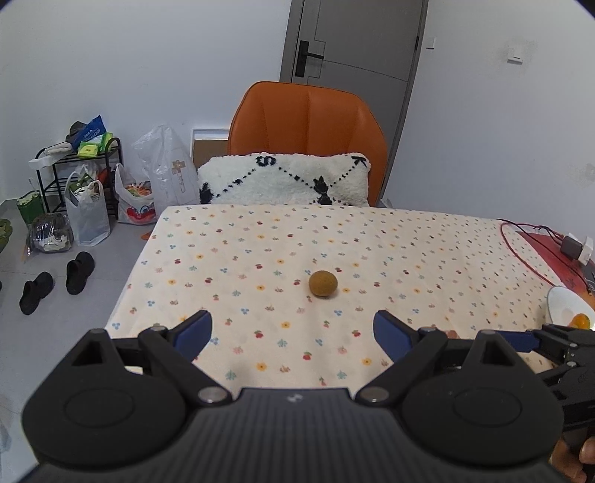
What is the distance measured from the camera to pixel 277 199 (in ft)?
2.160

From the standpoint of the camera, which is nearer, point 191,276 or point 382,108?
point 191,276

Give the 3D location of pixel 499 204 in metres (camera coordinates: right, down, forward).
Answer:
(0.925, -0.197, 0.984)

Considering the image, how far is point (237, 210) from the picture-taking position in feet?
1.249

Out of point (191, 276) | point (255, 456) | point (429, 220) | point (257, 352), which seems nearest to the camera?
point (255, 456)

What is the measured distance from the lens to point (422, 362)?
7.3cm

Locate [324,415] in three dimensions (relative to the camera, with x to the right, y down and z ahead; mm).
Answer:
(7, 37, 52)

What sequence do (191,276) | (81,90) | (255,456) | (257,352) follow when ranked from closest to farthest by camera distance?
(255,456)
(257,352)
(191,276)
(81,90)

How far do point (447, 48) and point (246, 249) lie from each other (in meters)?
1.720

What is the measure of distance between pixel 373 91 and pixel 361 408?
1892mm

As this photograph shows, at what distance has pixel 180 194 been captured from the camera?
1.431m

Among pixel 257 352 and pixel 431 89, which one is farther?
pixel 431 89

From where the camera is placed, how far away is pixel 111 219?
5.026ft

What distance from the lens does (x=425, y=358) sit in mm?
75

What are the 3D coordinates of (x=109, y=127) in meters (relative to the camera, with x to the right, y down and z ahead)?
(-1.194, -0.775, 1.363)

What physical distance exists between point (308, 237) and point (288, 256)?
4.7 cm

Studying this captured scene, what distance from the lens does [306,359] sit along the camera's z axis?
209 millimetres

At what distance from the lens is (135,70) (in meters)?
1.197

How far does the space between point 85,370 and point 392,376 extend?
0.087m

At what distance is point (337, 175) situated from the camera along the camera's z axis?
2.424ft

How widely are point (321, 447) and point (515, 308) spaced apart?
0.389 meters

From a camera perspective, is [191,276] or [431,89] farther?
[431,89]

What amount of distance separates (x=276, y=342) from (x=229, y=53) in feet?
5.394
